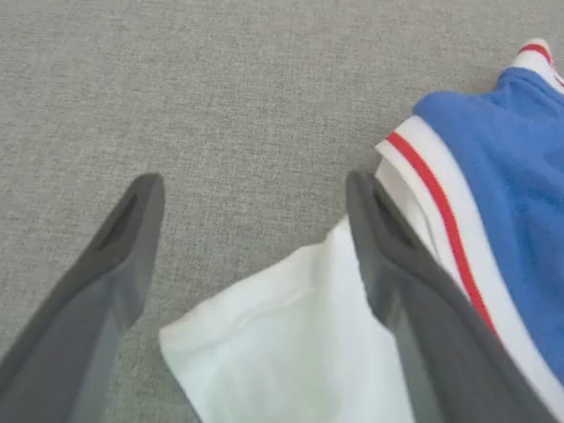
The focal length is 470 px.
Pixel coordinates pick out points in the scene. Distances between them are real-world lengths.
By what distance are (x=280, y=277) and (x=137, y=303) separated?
6.9 cm

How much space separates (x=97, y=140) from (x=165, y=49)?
0.197 ft

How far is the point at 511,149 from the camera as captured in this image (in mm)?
163

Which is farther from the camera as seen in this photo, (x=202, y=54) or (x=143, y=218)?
(x=202, y=54)

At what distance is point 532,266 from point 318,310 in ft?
0.249

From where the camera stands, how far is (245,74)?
20.9 centimetres

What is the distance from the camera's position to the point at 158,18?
0.738 feet

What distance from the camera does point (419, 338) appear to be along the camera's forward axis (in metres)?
0.073

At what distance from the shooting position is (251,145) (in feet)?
0.625

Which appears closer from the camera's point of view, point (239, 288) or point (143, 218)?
point (143, 218)

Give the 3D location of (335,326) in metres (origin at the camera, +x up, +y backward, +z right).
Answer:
(-0.033, -0.142, 0.015)

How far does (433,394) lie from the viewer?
0.218 ft

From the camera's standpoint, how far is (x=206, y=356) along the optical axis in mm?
146

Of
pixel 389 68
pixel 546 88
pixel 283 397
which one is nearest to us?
pixel 283 397

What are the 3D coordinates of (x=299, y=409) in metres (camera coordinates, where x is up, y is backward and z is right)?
(-0.056, -0.141, 0.005)

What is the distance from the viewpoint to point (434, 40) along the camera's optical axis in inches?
9.20

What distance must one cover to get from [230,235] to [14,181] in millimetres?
90

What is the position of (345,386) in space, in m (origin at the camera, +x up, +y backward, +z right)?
(-0.049, -0.139, 0.017)

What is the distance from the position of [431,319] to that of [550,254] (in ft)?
0.358

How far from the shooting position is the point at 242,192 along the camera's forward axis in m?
0.180

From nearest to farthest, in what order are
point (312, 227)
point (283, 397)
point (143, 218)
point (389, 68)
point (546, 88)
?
point (143, 218)
point (283, 397)
point (312, 227)
point (546, 88)
point (389, 68)

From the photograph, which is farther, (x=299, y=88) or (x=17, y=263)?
(x=299, y=88)

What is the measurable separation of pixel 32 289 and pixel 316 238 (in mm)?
102
